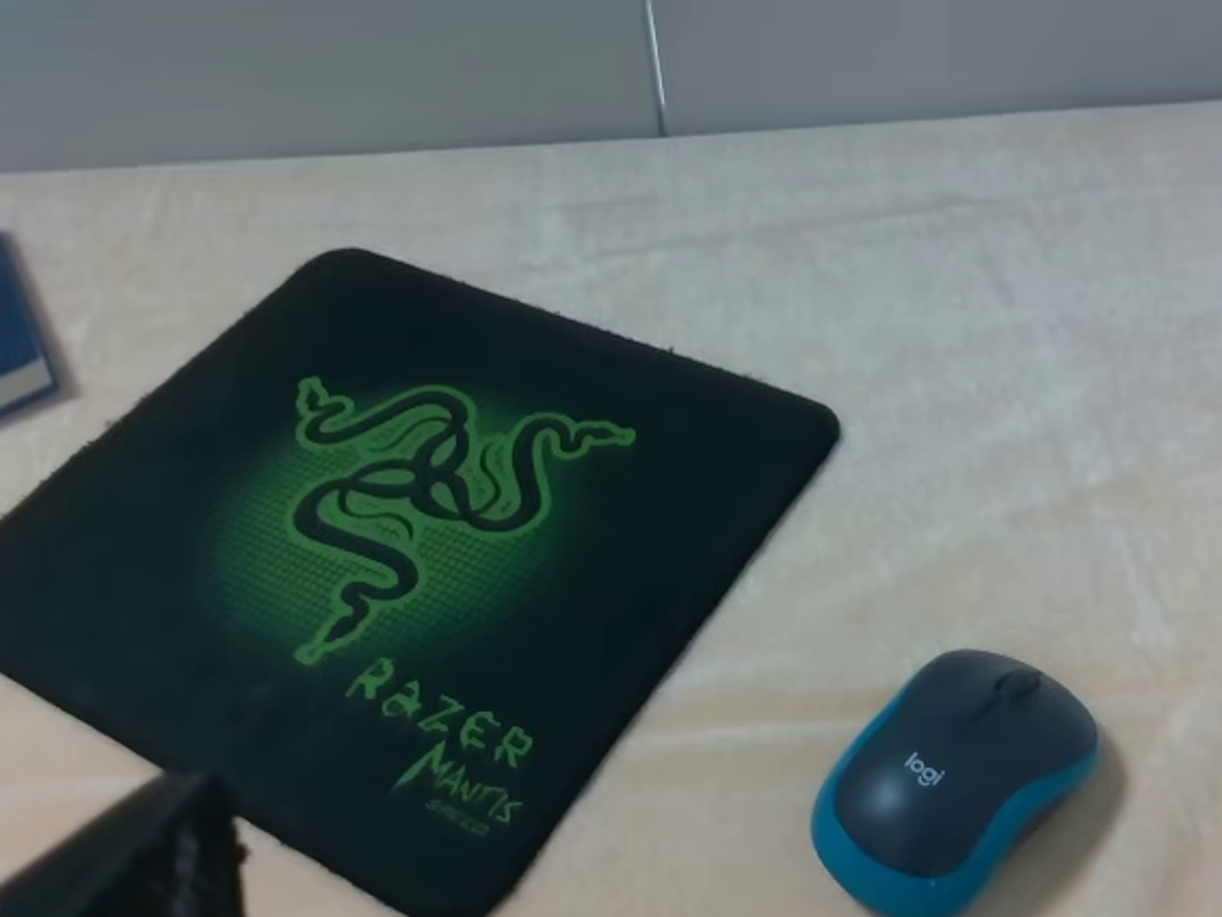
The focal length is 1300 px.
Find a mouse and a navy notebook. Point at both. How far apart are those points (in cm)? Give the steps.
Mouse: at (983, 745), depth ~ 37.5 cm
Navy notebook: at (31, 379), depth ~ 59.1 cm
Difference across the image ~ 40.1 cm
Depth difference = 59.1 - 37.5 = 21.6 cm
Straight-line distance = sqrt(difference across the image**2 + depth difference**2) = sqrt(40.1**2 + 21.6**2) = 45.5 cm
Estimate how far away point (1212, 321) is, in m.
0.542
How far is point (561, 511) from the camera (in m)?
0.503
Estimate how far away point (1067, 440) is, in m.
0.505
